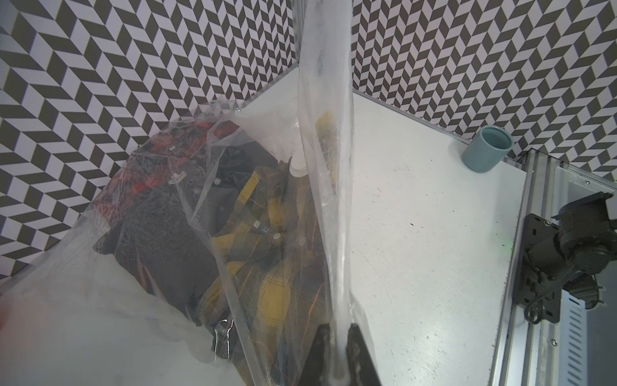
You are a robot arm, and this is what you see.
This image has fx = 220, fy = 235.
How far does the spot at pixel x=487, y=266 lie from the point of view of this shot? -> I'd say 39.2 centimetres.
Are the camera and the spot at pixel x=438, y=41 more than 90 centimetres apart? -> No
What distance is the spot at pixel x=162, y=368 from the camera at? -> Its depth is about 30.2 centimetres.
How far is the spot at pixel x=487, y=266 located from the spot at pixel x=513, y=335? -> Roughly 10.3 centimetres.
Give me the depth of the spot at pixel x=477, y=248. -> Approximately 40.7 centimetres.
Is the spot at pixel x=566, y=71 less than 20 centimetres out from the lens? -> No
